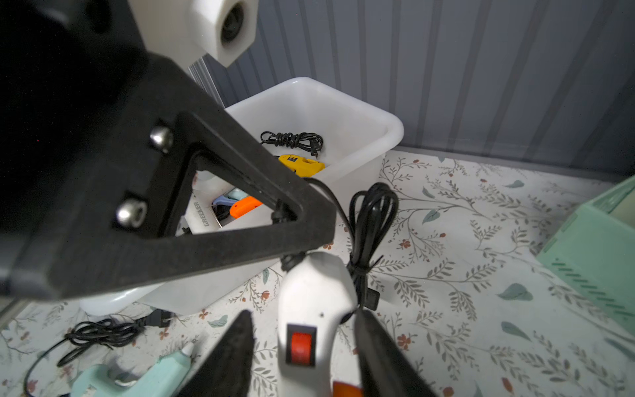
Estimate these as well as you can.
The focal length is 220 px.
Prompt: Where along the depth axis is the storage box near (396, 126), counting from the camera? Reply in plain English.
Response: I'd say 291 mm.

Prompt: Where along the depth axis is the point at (374, 324), counting from the camera? Reply in plain English.
Response: I'd say 81 mm.

Prompt: Where along the depth axis is the point at (383, 198), counting from the camera? Reply in plain English.
Response: I'd say 132 mm.

